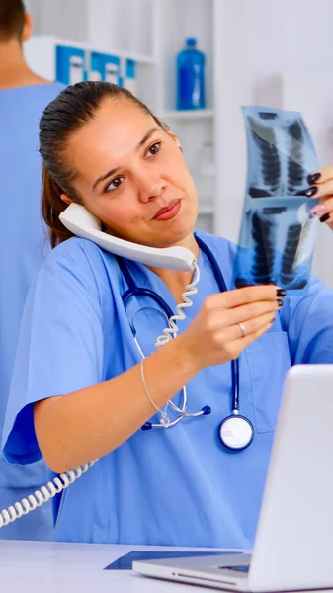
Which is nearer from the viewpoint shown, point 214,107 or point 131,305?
point 131,305

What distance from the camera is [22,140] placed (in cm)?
237

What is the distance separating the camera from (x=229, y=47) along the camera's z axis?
443 centimetres

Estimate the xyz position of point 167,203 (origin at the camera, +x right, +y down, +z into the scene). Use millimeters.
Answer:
(2, -164, 1657)

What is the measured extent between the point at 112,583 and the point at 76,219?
29.8 inches

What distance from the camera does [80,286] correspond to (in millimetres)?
1575

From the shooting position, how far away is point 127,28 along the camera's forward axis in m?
4.67

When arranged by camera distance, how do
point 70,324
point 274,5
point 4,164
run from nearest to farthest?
point 70,324 < point 4,164 < point 274,5

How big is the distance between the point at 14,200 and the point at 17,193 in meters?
0.02

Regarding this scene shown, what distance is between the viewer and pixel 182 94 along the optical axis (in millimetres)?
4516

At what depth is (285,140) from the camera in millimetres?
1515

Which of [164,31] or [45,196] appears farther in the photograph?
[164,31]

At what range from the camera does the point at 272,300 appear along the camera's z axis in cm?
136

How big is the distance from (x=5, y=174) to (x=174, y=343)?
112 cm

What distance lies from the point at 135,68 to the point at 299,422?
3.75 meters

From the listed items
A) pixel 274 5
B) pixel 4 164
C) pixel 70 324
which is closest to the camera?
pixel 70 324

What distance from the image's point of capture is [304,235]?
1.51 meters

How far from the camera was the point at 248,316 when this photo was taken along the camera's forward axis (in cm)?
132

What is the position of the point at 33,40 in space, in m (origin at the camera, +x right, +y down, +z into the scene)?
(-0.56, -1.07, 3.94)

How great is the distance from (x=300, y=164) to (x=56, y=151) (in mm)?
473

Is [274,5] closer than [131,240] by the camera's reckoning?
No

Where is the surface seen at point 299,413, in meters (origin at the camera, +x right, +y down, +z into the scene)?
(0.13, 0.12, 0.95)

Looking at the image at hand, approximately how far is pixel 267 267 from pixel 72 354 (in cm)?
34
